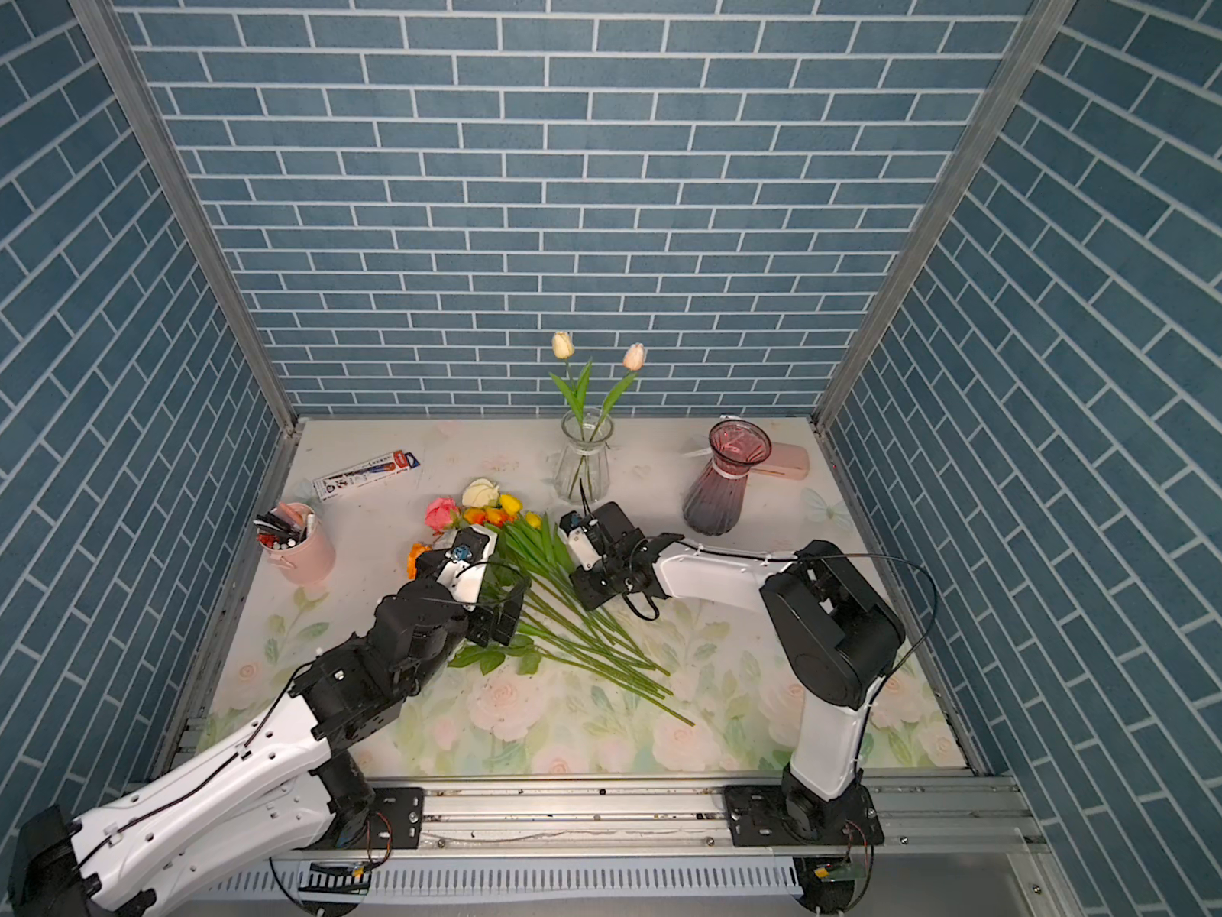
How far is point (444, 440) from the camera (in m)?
1.201
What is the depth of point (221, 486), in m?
1.014
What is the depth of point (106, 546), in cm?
73.6
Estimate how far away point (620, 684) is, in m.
0.874
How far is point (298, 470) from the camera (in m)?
1.152
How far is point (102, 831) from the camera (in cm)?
42.4
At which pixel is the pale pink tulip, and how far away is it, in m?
(634, 359), 0.935 m
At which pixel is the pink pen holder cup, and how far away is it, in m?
(295, 540), 0.896 m
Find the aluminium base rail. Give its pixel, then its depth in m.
(392, 835), 0.736 m
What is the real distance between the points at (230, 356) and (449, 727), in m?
0.775
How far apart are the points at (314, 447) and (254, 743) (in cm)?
78.7
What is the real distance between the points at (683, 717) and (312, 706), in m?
0.563
